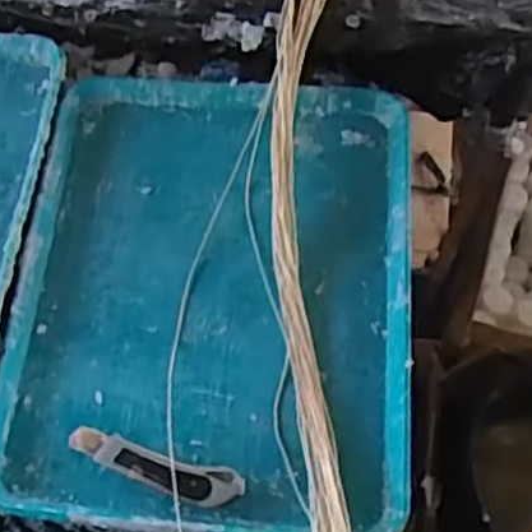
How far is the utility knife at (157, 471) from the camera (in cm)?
66.2
